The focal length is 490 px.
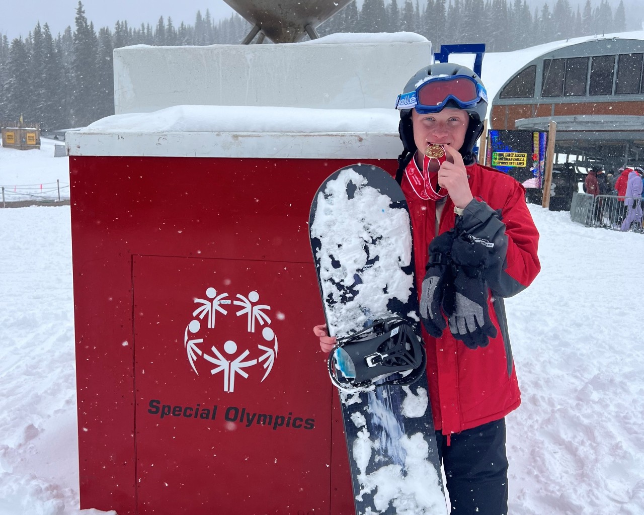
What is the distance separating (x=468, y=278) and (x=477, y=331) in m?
0.16

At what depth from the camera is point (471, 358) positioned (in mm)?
1555

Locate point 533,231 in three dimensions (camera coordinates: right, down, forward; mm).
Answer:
(622, -78, 1448)

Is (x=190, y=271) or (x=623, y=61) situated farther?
(x=623, y=61)

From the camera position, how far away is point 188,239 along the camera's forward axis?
205 cm

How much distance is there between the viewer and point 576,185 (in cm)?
1562

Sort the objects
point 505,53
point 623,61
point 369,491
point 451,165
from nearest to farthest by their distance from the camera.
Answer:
1. point 451,165
2. point 369,491
3. point 623,61
4. point 505,53

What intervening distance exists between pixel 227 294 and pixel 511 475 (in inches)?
73.7

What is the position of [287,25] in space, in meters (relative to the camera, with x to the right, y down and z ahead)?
(-0.18, -1.17, 2.48)

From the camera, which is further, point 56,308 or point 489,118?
point 489,118

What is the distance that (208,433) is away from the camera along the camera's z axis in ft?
7.14

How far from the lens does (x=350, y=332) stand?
172 cm

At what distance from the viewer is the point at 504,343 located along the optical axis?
5.22ft

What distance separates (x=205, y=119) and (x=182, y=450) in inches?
57.1

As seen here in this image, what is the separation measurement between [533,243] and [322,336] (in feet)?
2.50

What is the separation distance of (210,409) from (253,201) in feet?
3.07

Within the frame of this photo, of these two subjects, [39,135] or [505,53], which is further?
[505,53]

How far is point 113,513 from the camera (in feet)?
7.54

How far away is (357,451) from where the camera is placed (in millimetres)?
1776

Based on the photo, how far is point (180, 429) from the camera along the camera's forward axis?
220 cm

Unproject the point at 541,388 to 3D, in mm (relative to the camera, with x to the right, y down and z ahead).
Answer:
(1653, 987, 3707)

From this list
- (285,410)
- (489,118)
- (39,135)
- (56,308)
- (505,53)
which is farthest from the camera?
(505,53)

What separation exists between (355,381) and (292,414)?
0.62m
